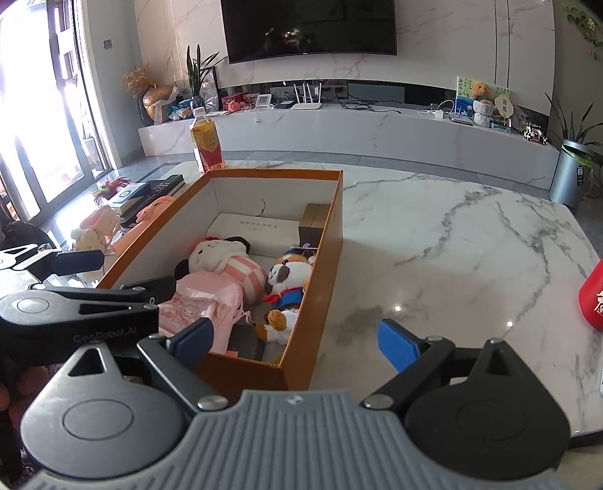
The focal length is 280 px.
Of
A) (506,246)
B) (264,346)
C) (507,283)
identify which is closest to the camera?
(264,346)

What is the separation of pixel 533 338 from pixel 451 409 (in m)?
0.354

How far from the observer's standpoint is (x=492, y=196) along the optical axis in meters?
0.527

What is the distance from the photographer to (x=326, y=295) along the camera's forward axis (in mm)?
311

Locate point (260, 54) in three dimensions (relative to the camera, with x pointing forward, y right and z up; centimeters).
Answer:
(163.2, -25.9, 142.5)

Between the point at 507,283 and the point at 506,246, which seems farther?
the point at 506,246

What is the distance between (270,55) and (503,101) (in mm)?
1638

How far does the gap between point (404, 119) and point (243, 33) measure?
1.276m

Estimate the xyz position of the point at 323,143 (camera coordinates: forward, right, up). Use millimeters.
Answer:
(1800, 178, 751)

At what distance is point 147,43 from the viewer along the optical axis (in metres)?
1.798

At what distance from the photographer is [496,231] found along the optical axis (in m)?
0.433

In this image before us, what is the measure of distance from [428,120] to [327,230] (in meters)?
1.622

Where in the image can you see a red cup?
(594, 297)

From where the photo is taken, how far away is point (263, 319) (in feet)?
1.092

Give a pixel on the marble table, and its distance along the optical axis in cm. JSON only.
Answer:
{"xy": [452, 240], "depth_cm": 42.4}

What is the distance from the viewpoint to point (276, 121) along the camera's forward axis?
180.9 cm

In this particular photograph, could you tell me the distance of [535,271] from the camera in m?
0.343

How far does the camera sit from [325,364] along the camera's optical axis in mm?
289
